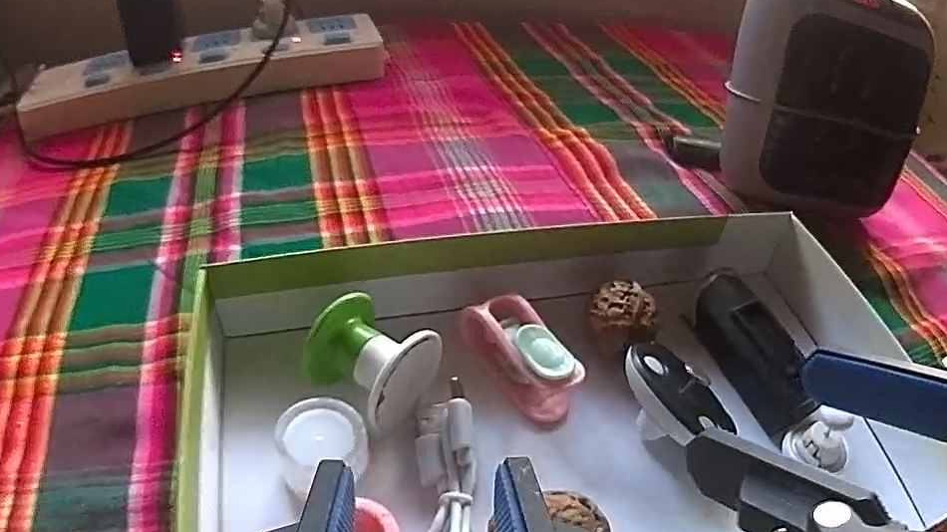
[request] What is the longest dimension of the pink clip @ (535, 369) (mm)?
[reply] ~46 millimetres
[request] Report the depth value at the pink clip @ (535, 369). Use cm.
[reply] ~18.6 centimetres
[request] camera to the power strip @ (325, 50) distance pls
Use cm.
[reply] ~36.6 centimetres
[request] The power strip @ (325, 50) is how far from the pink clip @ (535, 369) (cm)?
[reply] ~27.9 centimetres
